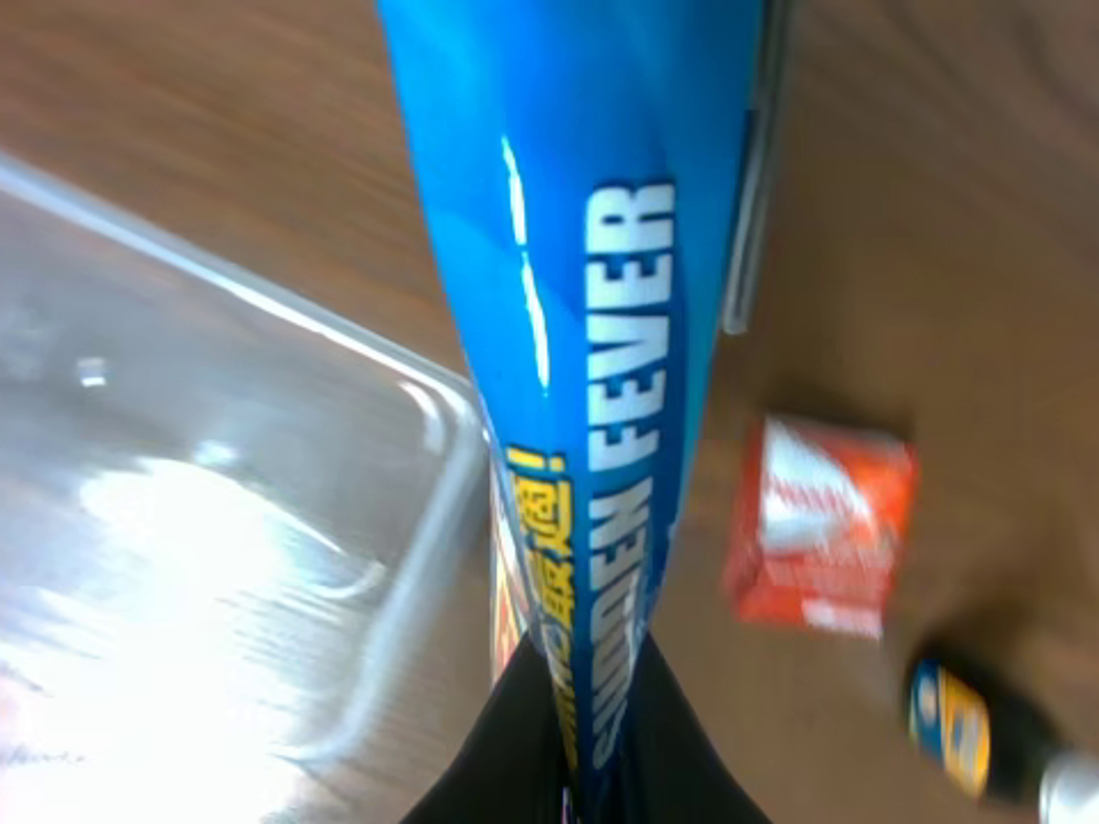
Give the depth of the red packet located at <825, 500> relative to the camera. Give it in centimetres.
31.5 cm
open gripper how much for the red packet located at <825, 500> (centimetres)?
7.3 cm
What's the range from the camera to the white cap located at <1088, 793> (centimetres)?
25.9 cm
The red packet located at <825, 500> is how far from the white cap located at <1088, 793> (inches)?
5.3 in
